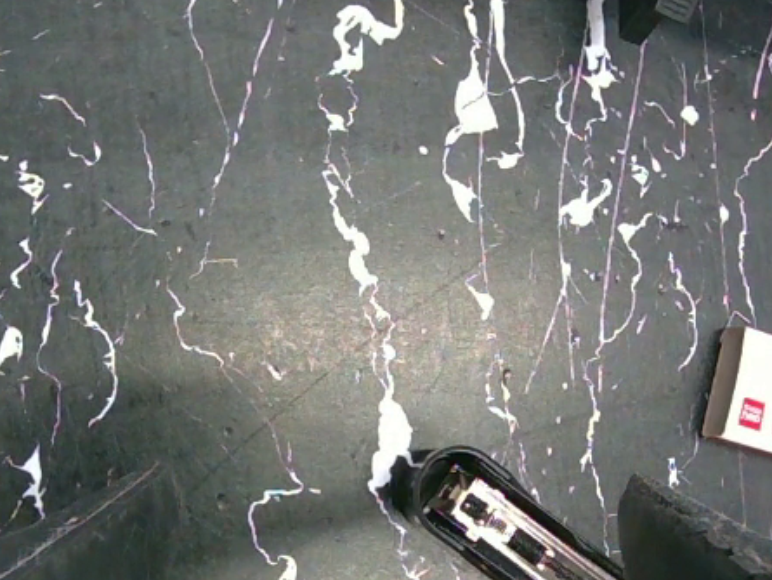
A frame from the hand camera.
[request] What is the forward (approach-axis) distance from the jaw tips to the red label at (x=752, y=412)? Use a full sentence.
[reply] Ignoring sideways offset, the red label at (x=752, y=412) is ahead of the fingertips along the tool axis by 7.6 centimetres.
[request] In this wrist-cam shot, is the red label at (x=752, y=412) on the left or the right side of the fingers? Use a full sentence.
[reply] To line up with the red label at (x=752, y=412), the gripper must shift right.
